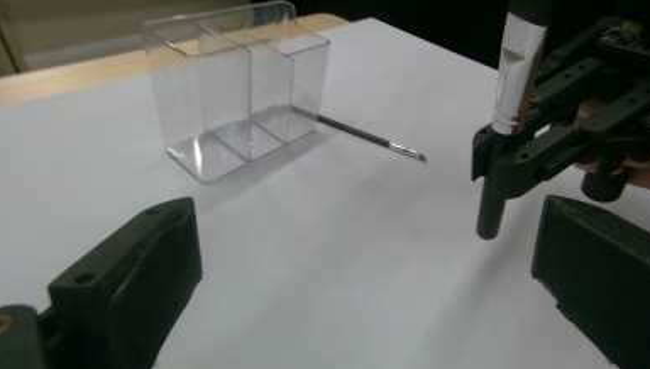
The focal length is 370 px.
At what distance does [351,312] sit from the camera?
214mm

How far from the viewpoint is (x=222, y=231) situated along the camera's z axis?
24.5cm

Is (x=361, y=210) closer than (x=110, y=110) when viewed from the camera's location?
Yes

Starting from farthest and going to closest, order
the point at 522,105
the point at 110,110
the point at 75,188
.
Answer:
the point at 110,110
the point at 75,188
the point at 522,105

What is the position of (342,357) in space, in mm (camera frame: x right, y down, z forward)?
(10, 92, 193)

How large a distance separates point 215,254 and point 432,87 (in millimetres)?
349

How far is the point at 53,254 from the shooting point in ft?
0.701

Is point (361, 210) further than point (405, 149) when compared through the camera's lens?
No

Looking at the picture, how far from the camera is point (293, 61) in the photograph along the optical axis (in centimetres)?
27.2

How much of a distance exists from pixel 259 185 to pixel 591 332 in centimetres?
23.5

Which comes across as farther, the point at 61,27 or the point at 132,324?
the point at 61,27

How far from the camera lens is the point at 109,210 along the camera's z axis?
24.4cm

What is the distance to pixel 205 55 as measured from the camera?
0.215 metres

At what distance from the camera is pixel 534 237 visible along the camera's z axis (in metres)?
0.284

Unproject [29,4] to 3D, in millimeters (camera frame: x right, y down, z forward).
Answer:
(-904, -552, 1125)

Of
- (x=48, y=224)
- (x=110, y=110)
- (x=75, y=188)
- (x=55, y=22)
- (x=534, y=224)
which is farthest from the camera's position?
(x=55, y=22)

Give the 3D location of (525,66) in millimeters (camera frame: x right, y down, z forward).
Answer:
(71, -42, 129)

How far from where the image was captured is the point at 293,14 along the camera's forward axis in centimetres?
30.8

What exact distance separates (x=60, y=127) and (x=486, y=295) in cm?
34.9

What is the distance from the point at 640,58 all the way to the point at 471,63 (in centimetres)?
38.8

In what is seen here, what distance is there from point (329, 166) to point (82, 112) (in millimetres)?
220

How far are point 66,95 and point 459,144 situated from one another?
1.231 ft

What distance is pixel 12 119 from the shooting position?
0.980ft
